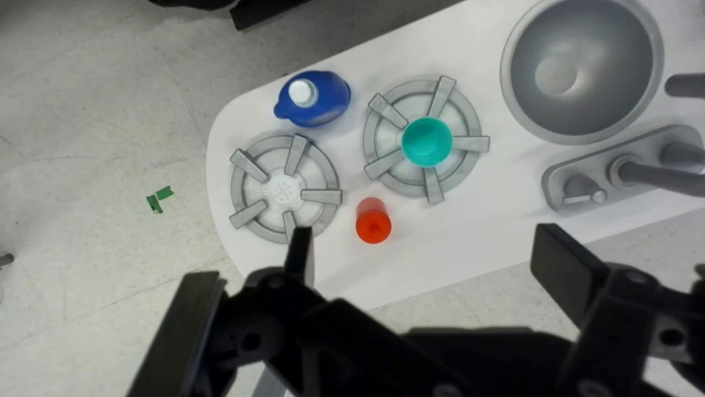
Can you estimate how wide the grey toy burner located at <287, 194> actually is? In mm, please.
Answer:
132
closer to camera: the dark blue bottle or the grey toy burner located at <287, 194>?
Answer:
dark blue bottle
